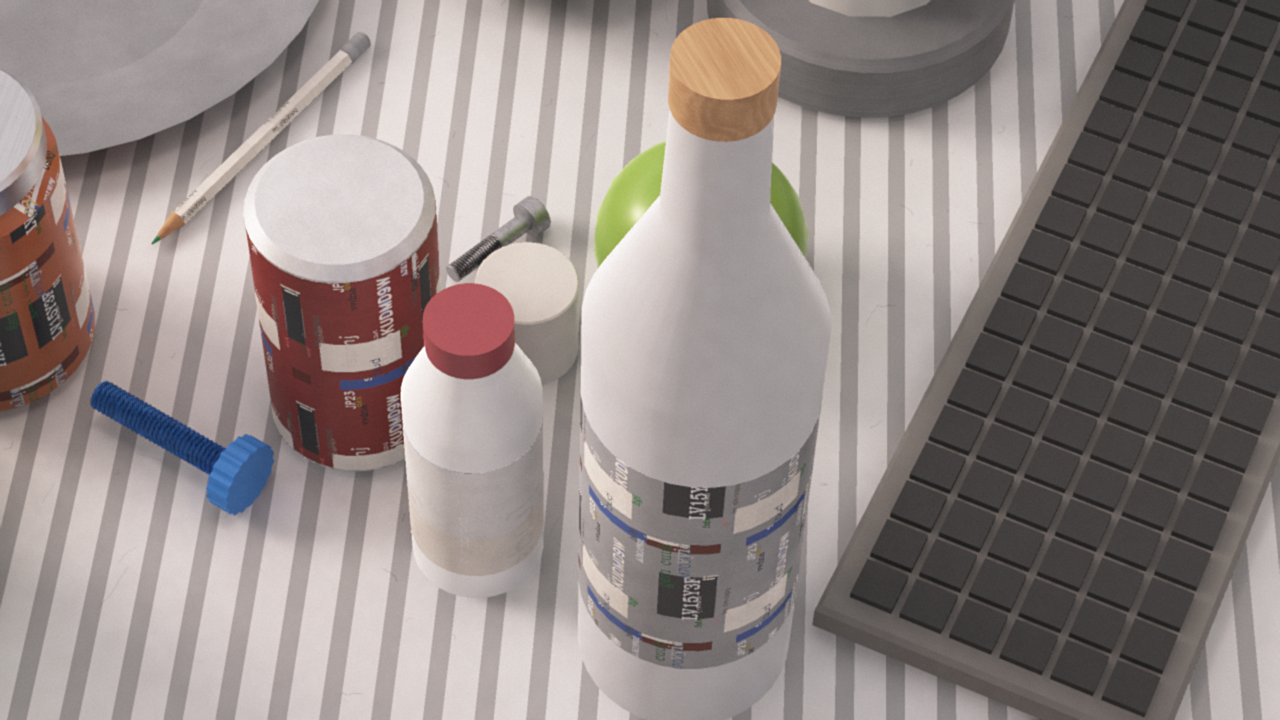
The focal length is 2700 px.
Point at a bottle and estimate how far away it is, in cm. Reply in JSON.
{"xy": [473, 446], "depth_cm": 90.0}
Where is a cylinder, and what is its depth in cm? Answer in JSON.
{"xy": [538, 303], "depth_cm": 100.6}
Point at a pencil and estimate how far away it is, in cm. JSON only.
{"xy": [264, 134], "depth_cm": 109.5}
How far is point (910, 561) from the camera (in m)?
0.97
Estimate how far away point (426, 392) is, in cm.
89.6
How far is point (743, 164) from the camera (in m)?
0.74
